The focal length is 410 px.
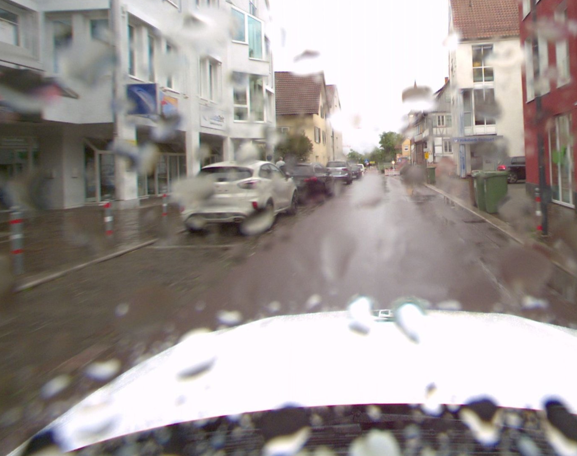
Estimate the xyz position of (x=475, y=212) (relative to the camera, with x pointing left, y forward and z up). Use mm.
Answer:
(-4873, 10056, 313)

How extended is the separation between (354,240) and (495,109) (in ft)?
71.6

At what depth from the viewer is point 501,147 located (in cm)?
2405

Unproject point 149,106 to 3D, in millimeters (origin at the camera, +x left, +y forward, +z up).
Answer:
(4422, 14346, 3977)

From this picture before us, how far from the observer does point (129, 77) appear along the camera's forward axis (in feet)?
48.2

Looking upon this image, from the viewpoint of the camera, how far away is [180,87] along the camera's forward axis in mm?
17945

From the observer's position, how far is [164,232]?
9128 millimetres

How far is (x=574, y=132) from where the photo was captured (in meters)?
8.16

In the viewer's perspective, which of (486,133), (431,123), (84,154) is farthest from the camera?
(431,123)

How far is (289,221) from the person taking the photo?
1047 centimetres

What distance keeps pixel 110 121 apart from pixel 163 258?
7.69 meters

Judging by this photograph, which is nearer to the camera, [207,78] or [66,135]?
[66,135]

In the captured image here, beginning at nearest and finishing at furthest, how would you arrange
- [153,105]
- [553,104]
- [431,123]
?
[553,104], [153,105], [431,123]

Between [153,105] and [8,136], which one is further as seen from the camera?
[8,136]

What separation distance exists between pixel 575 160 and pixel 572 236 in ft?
10.2

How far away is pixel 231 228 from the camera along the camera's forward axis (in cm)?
892

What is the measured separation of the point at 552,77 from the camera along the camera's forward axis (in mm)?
9113

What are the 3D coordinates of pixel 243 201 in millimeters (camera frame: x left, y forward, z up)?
(845, 8791, 556)

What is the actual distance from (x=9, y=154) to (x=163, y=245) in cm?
1025

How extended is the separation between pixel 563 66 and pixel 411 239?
6442 mm

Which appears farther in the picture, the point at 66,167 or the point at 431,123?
the point at 431,123

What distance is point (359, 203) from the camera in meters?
13.7

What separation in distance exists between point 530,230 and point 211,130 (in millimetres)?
16346
